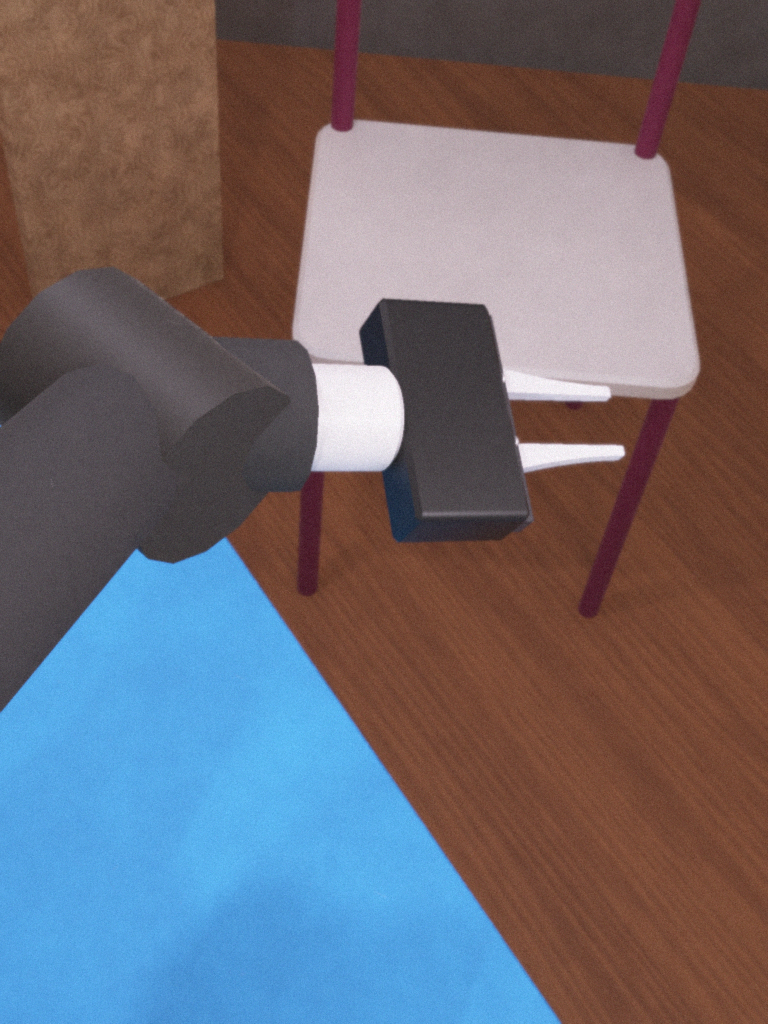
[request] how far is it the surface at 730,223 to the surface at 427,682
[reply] 3.6 feet
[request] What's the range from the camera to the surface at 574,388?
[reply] 2.1 feet
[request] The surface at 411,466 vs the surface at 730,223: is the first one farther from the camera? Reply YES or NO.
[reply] NO
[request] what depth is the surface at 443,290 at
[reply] 4.6 feet
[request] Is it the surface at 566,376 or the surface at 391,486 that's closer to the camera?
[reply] the surface at 391,486
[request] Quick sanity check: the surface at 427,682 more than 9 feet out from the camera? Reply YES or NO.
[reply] NO
